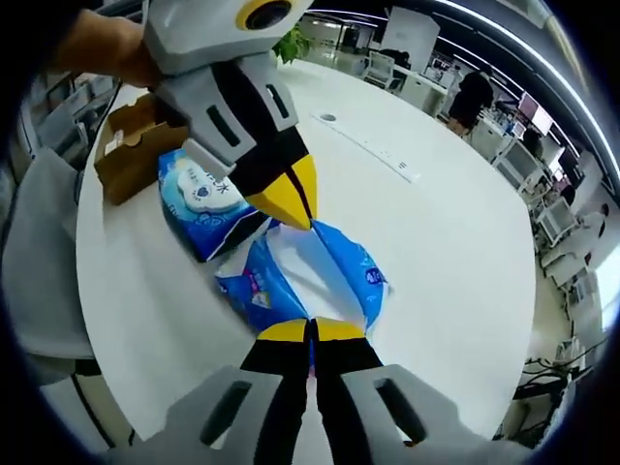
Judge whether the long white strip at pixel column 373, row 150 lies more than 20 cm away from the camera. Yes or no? Yes.
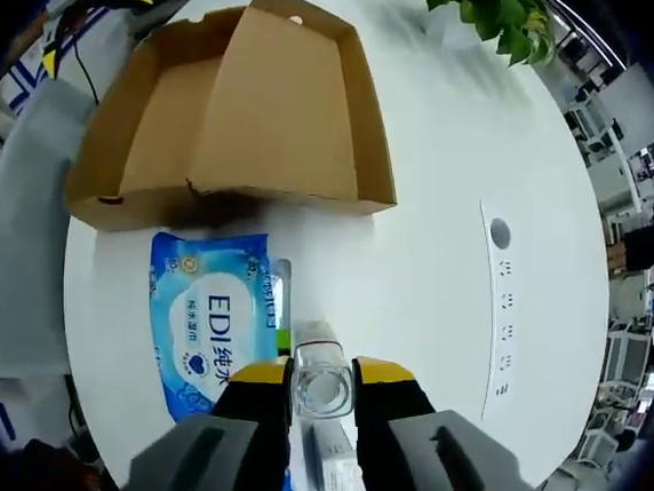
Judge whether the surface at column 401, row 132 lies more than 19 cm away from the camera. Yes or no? Yes.
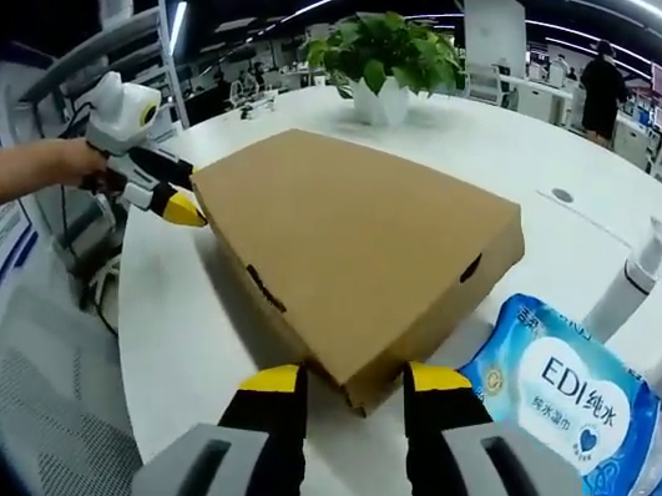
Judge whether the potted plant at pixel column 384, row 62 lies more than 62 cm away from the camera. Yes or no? No.
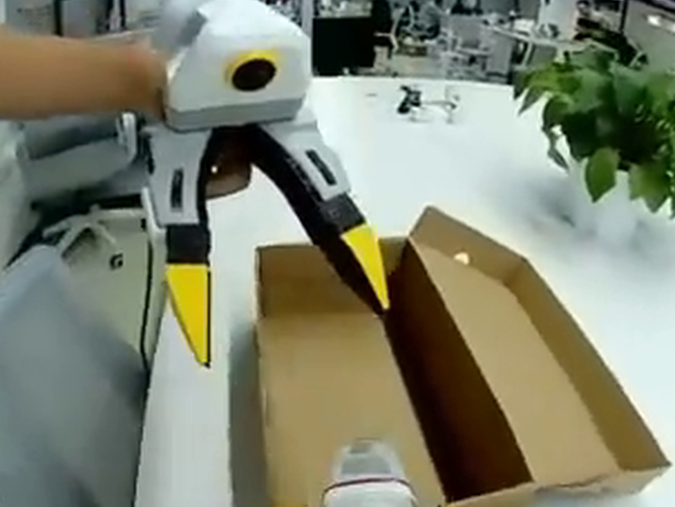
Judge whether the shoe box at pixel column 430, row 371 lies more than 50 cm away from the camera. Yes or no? No.
